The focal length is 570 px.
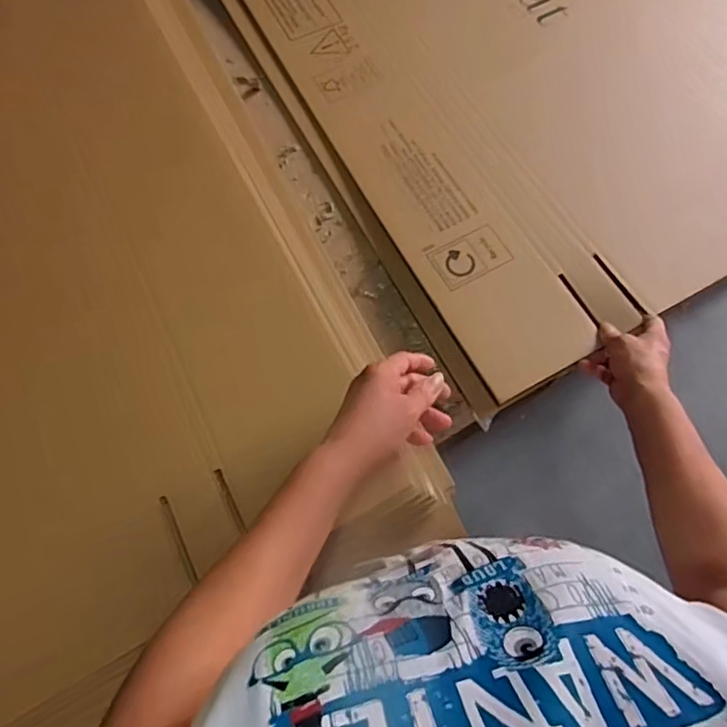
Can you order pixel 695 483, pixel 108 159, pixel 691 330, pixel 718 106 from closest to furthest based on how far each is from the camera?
1. pixel 695 483
2. pixel 108 159
3. pixel 718 106
4. pixel 691 330

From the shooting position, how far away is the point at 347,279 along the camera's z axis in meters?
0.752

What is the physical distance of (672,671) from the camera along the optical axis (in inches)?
9.35

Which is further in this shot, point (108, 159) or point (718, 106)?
point (718, 106)

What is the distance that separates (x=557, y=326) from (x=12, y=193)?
0.679m

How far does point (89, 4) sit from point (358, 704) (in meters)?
0.982

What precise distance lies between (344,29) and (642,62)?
47.7cm

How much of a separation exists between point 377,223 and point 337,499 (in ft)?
1.401

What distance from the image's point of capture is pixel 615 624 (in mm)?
262

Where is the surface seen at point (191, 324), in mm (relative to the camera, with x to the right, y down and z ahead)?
(-184, -45, 626)

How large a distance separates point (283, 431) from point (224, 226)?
255mm

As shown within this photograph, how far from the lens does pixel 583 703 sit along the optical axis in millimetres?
231

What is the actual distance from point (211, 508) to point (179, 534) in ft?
0.118

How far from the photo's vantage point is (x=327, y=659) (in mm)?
262

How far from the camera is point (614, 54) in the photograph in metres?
0.819

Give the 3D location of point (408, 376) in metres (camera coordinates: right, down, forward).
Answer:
(0.045, 0.010, 0.549)

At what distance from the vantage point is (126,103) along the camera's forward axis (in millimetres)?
758

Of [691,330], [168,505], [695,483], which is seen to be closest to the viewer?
[695,483]

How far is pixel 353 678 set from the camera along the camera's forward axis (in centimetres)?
25.1

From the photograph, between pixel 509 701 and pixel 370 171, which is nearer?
pixel 509 701

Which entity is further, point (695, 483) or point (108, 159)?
point (108, 159)

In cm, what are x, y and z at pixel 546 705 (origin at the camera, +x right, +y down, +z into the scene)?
(7.2, 13.1, 23.0)

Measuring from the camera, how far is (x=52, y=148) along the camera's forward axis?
2.386 feet
